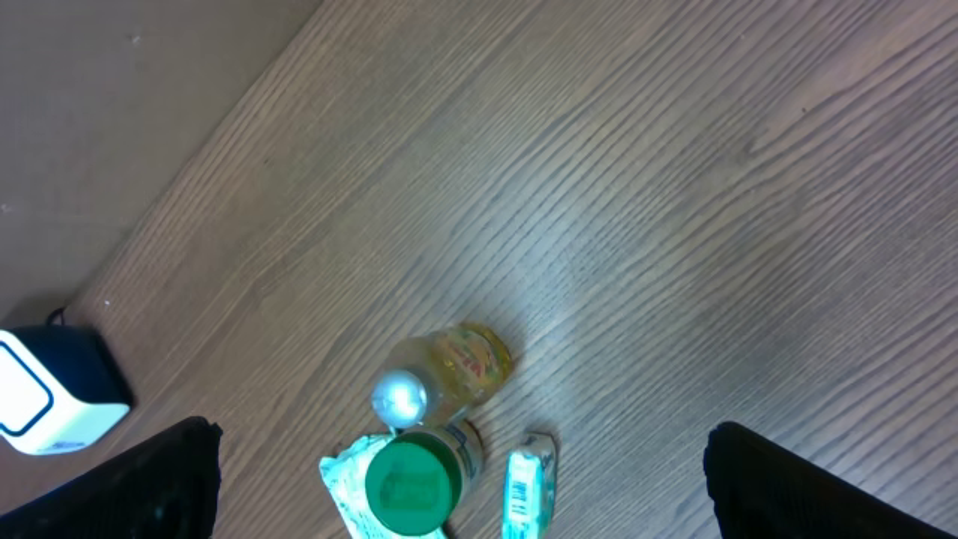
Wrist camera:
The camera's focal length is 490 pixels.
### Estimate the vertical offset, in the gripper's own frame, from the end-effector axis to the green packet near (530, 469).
202 millimetres down.

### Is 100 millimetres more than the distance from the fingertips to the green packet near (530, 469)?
No.

